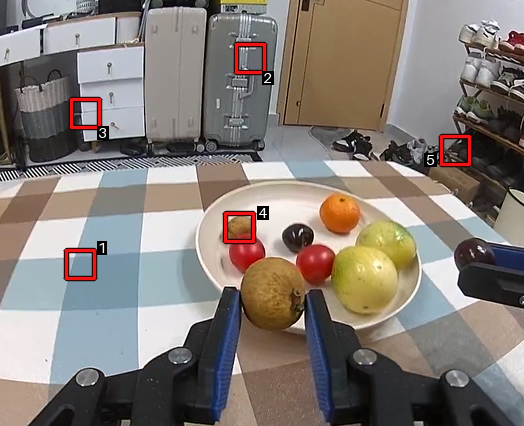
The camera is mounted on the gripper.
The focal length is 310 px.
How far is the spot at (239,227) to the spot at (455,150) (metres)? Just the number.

2.01

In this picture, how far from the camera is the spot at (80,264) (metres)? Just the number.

0.29

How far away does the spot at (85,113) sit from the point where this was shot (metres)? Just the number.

1.65

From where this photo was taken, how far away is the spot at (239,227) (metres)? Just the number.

0.32

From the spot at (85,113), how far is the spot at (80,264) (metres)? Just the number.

1.77

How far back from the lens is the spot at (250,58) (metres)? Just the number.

1.65

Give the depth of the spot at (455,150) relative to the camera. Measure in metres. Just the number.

1.77

